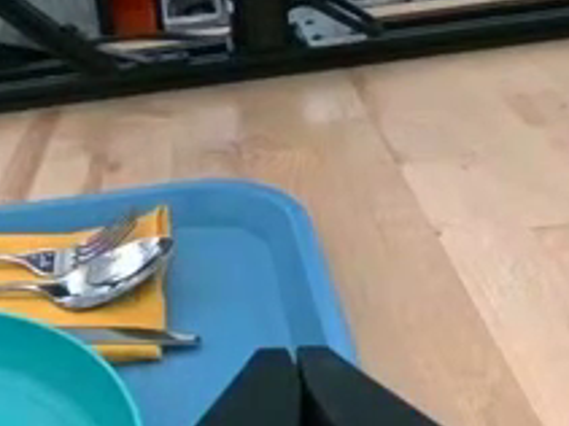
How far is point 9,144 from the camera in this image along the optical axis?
2.126 ft

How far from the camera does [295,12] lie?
77.3cm

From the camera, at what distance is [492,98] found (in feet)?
2.078

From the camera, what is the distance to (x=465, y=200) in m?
0.495

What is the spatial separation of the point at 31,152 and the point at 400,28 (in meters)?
0.323

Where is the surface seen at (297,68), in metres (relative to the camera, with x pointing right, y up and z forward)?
(0.009, 0.119, 0.729)

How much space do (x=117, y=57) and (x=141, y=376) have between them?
41.1 cm

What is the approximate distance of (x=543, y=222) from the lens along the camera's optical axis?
18.29 inches

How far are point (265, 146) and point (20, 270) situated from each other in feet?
0.688

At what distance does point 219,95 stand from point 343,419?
0.631 metres

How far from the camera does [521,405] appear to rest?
33.8cm

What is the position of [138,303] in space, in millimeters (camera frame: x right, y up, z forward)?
(-69, -42, 403)

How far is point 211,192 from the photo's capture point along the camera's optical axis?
1.589 ft

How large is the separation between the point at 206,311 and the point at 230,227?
0.081 m

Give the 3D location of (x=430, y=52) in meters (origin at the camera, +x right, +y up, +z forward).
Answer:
(0.117, 0.131, 0.732)

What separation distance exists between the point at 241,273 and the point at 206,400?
9.9 centimetres

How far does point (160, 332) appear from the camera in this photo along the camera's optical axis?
15.09 inches

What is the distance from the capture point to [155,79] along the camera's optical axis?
71.8 cm
